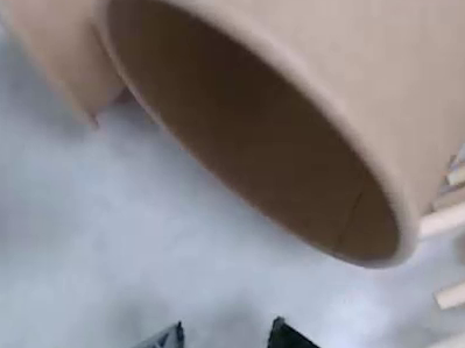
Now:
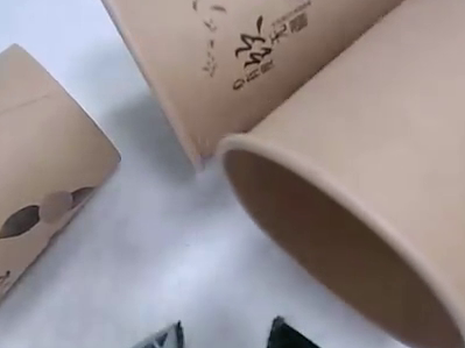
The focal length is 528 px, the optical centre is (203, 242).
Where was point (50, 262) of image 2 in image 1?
out of view
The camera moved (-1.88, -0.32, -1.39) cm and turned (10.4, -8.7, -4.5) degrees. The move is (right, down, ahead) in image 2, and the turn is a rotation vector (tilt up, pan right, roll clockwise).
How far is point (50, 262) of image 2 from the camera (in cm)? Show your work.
Same point in image 1: out of view, so can't triangulate
Depth by eye ~ 18.6 cm
